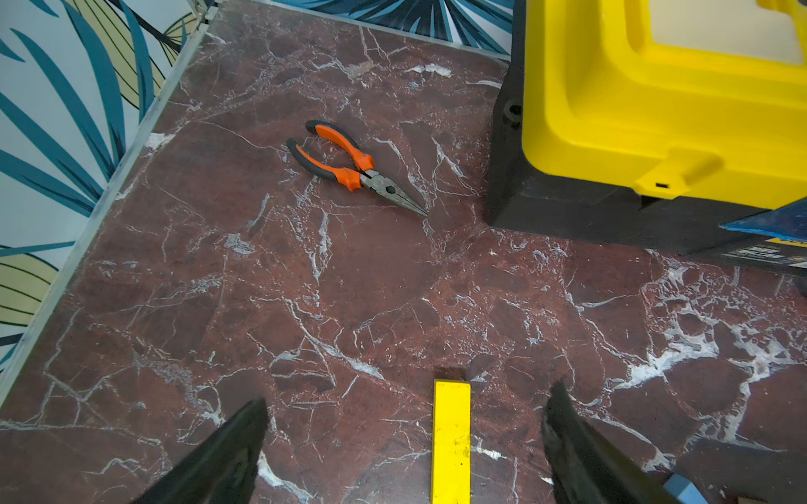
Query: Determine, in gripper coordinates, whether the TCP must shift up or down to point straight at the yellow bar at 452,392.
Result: In gripper coordinates, the vertical direction toward the yellow bar at 452,392 is down.
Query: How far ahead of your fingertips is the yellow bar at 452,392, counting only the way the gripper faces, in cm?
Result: Looks like 10.1 centimeters.
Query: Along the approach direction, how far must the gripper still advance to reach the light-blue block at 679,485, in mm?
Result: Close to 62 millimeters.
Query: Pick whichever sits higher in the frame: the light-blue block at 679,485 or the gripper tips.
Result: The gripper tips are higher in the frame.
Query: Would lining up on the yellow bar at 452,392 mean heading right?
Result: yes
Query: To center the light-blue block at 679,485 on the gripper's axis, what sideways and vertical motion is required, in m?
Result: To center the light-blue block at 679,485 on the tool axis, the gripper moves 0.226 meters to the right and 0.177 meters down.
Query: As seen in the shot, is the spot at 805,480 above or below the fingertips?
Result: The spot at 805,480 appears below the fingertips in the shot.
